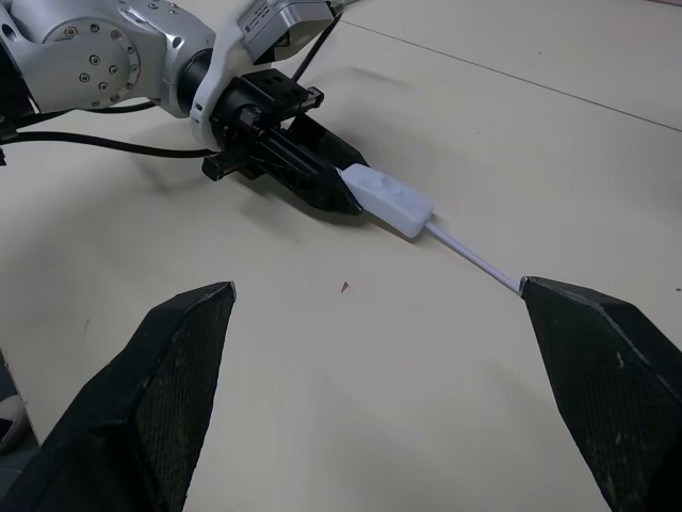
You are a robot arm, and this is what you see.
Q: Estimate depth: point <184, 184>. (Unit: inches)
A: around 11.8 in
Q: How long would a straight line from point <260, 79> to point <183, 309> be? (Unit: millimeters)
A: around 219 mm
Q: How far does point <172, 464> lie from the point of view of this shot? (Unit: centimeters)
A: around 6.6 cm
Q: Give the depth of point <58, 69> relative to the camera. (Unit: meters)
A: around 0.223 m
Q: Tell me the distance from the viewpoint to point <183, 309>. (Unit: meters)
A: around 0.076 m
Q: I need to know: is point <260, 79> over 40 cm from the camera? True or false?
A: false
